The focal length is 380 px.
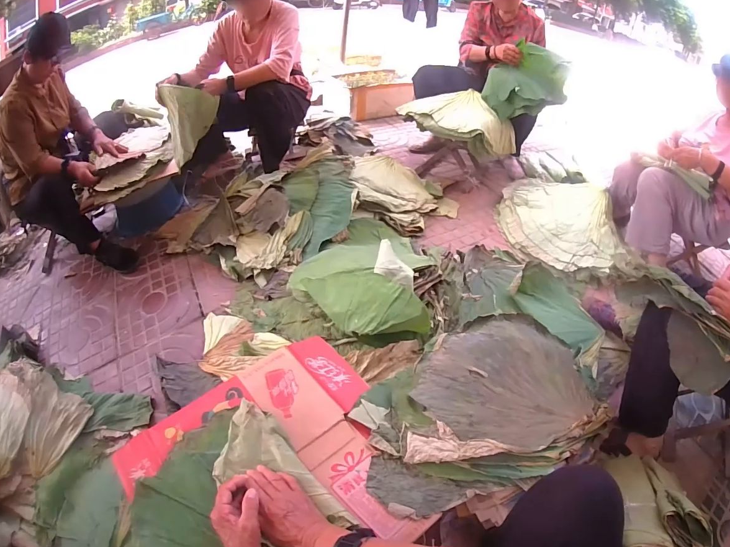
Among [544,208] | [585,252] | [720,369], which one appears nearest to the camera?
[720,369]

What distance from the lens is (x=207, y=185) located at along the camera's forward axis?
149.0cm

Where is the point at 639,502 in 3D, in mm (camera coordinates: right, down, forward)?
(443, 392, 430)

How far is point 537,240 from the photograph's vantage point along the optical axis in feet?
3.951

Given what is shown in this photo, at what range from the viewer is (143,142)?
121.0 cm

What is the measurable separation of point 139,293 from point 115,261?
7.77 inches

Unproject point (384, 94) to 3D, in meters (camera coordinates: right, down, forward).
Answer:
(0.068, -1.010, 1.993)

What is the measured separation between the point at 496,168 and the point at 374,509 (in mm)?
1622

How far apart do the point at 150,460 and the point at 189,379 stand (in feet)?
1.340

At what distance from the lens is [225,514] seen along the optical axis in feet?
1.276

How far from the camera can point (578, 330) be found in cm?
92.2

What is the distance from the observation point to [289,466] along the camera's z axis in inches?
19.75

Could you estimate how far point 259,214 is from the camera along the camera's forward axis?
120.9 cm

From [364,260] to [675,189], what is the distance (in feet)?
3.351

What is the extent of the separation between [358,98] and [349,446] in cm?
185.0

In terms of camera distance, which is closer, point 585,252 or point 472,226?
point 585,252

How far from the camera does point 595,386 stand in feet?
2.618

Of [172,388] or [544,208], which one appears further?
[544,208]

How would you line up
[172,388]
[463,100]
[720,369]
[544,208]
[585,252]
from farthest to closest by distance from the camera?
[463,100] > [544,208] > [585,252] > [172,388] > [720,369]

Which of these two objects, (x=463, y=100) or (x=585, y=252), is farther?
(x=463, y=100)

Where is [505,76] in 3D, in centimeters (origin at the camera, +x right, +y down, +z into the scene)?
(51.1, -79.5, 128.9)

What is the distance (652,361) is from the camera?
22.40 inches

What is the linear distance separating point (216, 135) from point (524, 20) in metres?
1.455
